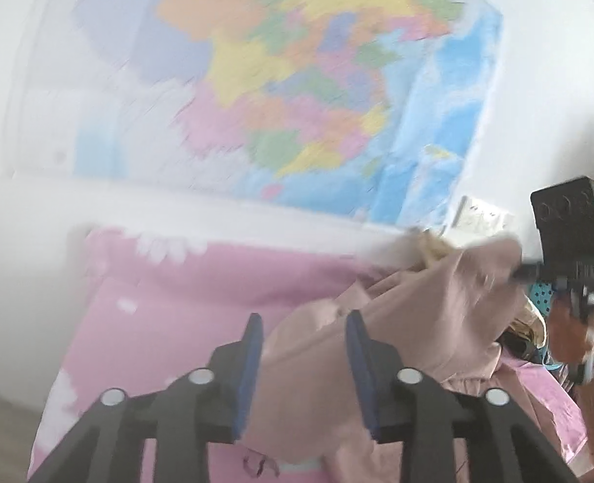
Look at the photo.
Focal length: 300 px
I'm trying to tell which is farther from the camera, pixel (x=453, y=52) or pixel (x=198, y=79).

pixel (x=453, y=52)

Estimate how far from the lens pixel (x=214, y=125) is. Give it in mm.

440

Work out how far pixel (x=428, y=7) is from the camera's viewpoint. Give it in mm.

424

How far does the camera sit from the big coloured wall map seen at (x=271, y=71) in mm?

420

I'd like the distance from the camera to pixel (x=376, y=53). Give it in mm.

448

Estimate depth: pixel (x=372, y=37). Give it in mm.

432

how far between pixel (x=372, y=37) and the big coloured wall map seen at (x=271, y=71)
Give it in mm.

197

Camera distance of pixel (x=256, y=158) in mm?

483

